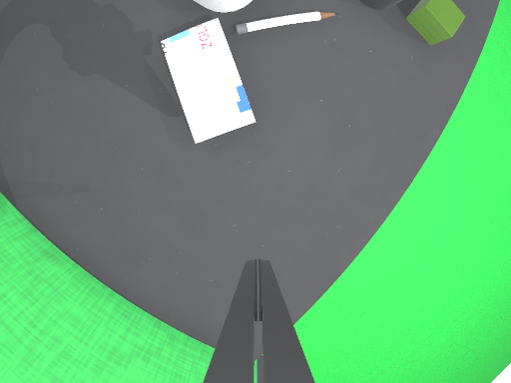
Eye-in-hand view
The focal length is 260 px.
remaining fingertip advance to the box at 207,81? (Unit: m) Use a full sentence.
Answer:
Looking down the gripper's axis, the fingertips are behind the box at 207,81 by 0.127 m.
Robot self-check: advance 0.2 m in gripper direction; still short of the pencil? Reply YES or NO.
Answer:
NO
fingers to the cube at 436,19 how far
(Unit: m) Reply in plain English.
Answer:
Straight-line range from the fingertips to the cube at 436,19: 0.295 m.
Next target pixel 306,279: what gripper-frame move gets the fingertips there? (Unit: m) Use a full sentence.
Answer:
The three-part move needed to put the fingertips on pixel 306,279 is 0.062 m to the right, 0.116 m down and 0.140 m forward.
